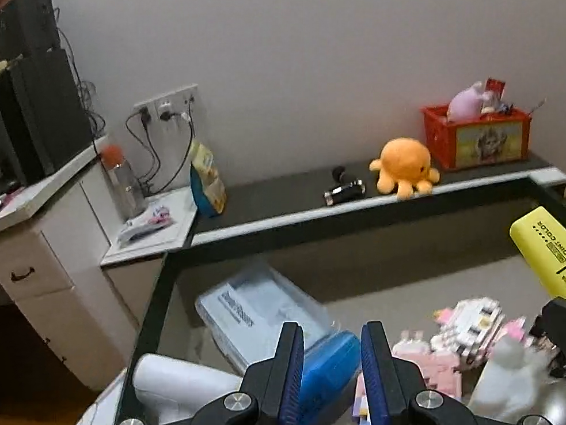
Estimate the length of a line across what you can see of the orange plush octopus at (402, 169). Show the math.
Real size ≈ 15.5 cm
Edge pixels: (378, 178), (430, 159)
Apparent size = sqrt((430 - 378)^2 + (178 - 159)^2) = 55 px
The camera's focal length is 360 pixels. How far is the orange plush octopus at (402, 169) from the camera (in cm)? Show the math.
Depth = focal length * real size / apparent size = 360 * 15.5 / 55 = 101.5 cm
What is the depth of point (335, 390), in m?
0.158
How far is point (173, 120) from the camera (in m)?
1.046
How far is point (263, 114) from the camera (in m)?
1.095
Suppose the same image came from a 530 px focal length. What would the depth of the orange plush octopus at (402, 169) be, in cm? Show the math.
Depth = focal length * real size / apparent size = 530 * 15.5 / 55 = 149.4 cm
